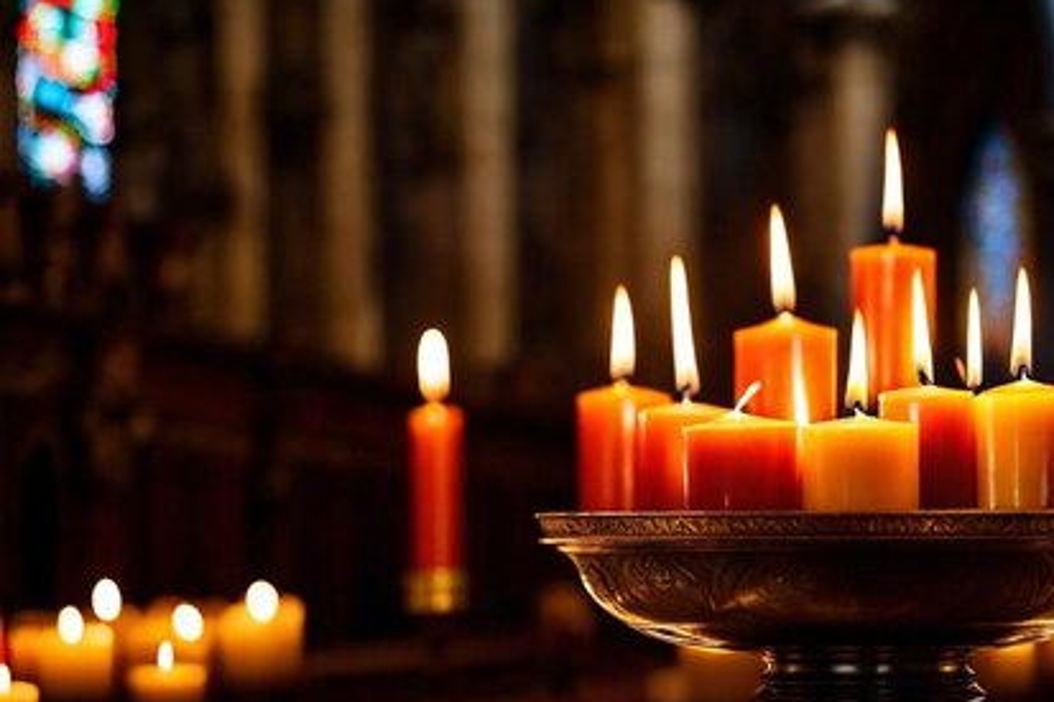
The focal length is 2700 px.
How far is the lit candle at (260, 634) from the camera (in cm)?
437.5
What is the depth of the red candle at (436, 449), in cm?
434.0
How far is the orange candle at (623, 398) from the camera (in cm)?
257.8
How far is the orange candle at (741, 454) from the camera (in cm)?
226.6
